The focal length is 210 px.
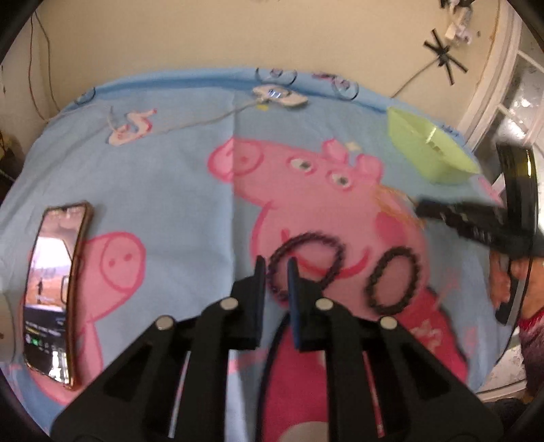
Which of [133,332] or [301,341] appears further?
[133,332]

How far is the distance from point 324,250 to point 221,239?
8.0 cm

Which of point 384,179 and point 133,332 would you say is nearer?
point 133,332

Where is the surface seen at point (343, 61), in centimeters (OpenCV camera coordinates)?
(15.5, -34.6, 35.8)

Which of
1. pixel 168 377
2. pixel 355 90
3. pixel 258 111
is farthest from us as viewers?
pixel 355 90

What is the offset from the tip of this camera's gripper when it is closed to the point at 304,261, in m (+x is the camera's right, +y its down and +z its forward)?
(0.022, -0.001, 0.022)

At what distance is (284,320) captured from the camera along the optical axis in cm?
12.4

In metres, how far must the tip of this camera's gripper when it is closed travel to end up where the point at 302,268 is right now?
0.03

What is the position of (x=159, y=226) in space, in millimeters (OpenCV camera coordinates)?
(-92, 8, 150)

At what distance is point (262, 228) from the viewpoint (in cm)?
16.5

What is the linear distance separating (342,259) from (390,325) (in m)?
0.10

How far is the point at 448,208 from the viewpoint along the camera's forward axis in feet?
0.55

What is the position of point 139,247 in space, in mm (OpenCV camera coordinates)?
(-103, 24, 136)

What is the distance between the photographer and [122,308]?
0.11m

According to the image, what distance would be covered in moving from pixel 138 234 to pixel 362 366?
16.8 cm

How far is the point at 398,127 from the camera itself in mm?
276

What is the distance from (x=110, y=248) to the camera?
12.9 centimetres

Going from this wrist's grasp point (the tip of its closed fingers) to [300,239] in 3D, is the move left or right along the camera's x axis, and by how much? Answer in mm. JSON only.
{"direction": "right", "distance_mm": 21}

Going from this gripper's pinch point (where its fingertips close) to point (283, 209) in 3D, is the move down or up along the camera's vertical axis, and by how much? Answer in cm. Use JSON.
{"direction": "up", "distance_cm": 4.1}

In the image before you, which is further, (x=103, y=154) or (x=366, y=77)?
(x=366, y=77)

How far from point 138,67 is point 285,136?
37.0 cm

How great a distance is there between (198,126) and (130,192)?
0.13 metres

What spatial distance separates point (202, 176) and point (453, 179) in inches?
14.55

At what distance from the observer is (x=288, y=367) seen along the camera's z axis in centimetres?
10.5

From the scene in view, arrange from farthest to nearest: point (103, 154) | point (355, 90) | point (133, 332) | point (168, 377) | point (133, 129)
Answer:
point (355, 90)
point (133, 129)
point (103, 154)
point (133, 332)
point (168, 377)

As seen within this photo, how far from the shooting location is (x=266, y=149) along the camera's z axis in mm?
232

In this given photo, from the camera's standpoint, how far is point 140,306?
111 mm
